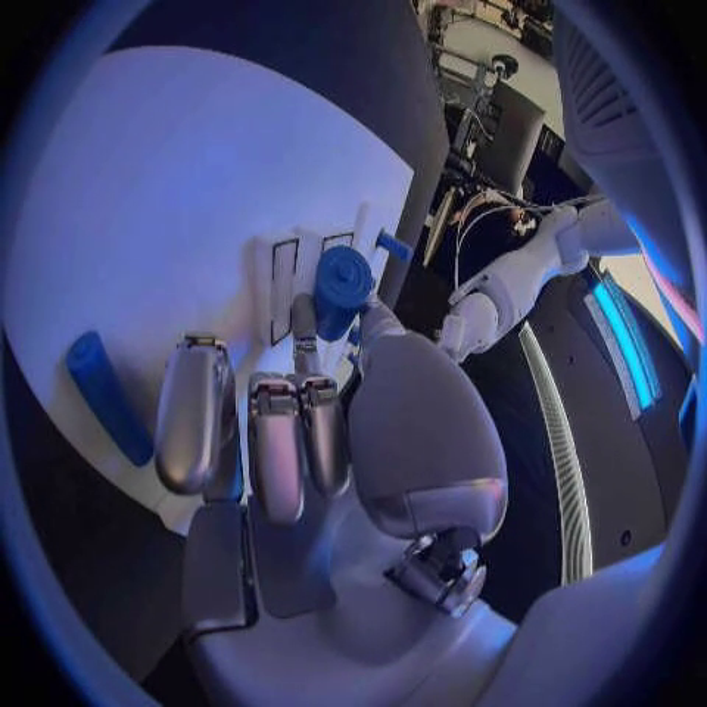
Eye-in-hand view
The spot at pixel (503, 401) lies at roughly 1362 millimetres from the camera.
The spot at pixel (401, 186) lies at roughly 232 millimetres from the camera.
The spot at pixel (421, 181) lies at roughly 322 millimetres from the camera.
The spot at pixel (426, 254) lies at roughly 1512 millimetres from the camera.
